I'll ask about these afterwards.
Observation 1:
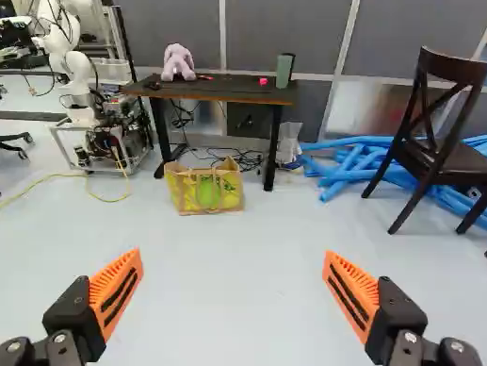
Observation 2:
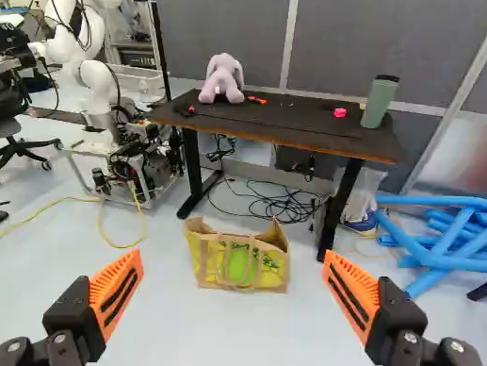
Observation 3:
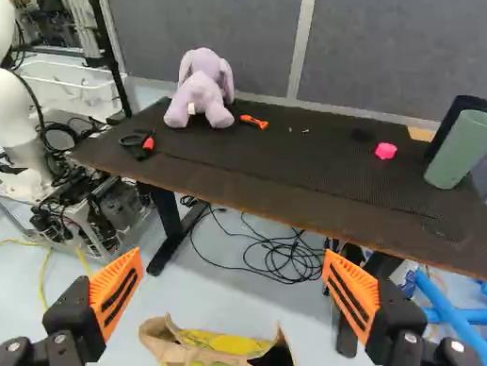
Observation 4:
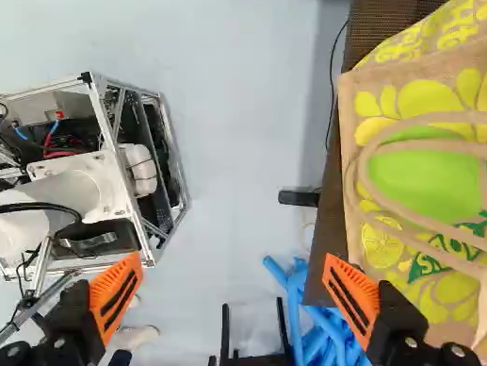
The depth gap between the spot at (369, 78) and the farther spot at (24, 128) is 20 centimeters.
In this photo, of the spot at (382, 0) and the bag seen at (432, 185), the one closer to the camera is the bag seen at (432, 185).
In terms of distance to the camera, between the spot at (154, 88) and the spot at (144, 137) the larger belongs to the spot at (154, 88).
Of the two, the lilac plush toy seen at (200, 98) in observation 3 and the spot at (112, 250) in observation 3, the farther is the spot at (112, 250) in observation 3.
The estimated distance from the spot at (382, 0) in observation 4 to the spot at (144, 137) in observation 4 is 73 centimeters.
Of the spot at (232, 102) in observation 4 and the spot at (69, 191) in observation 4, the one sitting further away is the spot at (232, 102) in observation 4.
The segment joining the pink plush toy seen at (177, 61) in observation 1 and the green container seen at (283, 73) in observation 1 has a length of 74 centimeters.
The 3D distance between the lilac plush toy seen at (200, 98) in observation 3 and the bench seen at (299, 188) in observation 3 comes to 46 centimeters.
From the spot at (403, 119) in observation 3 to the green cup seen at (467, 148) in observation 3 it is 41 centimeters.
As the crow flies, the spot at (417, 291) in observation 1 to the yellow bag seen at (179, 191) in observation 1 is 141 centimeters.
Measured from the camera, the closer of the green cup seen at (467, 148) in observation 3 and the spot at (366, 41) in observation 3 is the green cup seen at (467, 148) in observation 3.
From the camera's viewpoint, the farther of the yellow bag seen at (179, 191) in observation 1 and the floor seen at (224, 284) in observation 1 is the yellow bag.
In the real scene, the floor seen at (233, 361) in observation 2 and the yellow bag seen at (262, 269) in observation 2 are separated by 38 centimeters, point to point.
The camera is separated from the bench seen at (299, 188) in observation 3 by 57 centimeters.
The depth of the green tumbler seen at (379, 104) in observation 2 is 96 centimeters.
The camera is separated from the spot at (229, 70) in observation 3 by 88 centimeters.
